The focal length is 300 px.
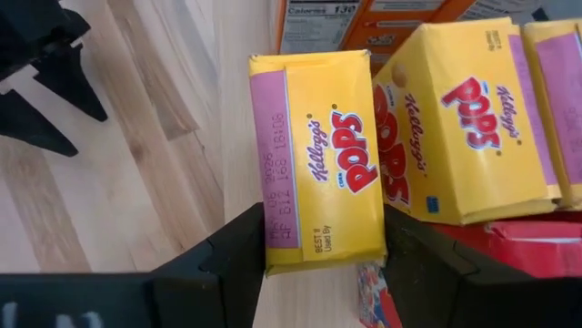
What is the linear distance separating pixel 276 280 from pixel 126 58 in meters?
0.323

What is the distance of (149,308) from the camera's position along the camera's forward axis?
3.4 centimetres

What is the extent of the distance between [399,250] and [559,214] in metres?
0.068

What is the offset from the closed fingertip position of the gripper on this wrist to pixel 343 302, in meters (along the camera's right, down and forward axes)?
(0.048, 0.143, 0.239)

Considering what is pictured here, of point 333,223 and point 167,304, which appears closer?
point 167,304

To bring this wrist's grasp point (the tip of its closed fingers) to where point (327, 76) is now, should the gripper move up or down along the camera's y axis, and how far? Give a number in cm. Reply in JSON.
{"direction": "up", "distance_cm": 4.6}

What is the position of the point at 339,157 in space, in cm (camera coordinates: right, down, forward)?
(1.4, -0.3, 9.0)

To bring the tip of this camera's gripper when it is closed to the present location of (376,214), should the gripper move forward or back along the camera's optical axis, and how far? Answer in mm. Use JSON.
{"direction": "back", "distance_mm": 19}

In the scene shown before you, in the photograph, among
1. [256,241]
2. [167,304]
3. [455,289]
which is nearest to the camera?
[167,304]

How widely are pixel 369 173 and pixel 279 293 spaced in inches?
11.54

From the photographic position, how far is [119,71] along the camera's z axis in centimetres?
35.5

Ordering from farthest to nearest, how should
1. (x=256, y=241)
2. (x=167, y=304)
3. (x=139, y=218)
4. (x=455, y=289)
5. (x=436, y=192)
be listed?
1. (x=139, y=218)
2. (x=436, y=192)
3. (x=256, y=241)
4. (x=455, y=289)
5. (x=167, y=304)

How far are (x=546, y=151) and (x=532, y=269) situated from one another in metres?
0.038

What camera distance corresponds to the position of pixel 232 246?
70mm

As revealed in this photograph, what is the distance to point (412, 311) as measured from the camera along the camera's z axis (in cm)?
7.8

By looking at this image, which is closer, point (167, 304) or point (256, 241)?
point (167, 304)

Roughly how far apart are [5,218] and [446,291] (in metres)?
0.434

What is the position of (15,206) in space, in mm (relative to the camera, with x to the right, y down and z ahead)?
(-307, 45, 322)

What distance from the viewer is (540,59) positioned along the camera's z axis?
0.345ft

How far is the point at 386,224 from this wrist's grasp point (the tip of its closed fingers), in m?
0.026

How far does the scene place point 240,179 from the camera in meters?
0.354

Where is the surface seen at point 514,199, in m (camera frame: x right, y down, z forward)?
(0.069, 0.011, 0.092)

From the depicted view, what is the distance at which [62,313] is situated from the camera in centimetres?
3.4

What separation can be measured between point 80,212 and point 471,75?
0.388 metres

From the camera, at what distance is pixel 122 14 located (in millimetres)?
364

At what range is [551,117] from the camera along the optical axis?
0.342ft

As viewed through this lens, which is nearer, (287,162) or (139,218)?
(287,162)
